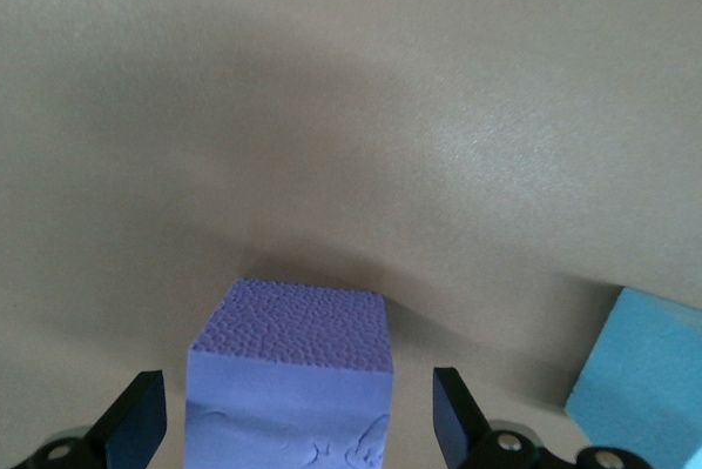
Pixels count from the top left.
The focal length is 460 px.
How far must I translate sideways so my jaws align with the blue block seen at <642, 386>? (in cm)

12.2 cm right

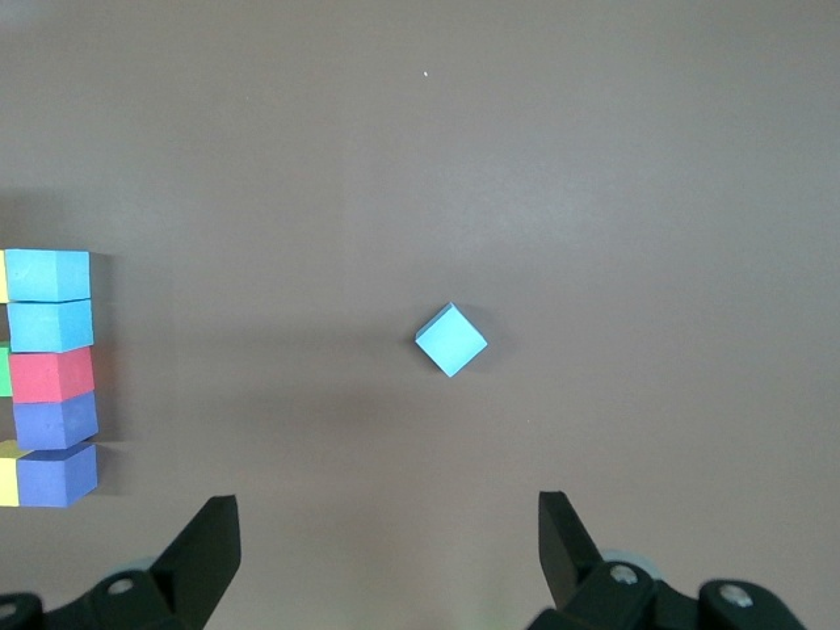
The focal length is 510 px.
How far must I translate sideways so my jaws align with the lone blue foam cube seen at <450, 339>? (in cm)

4.7 cm right

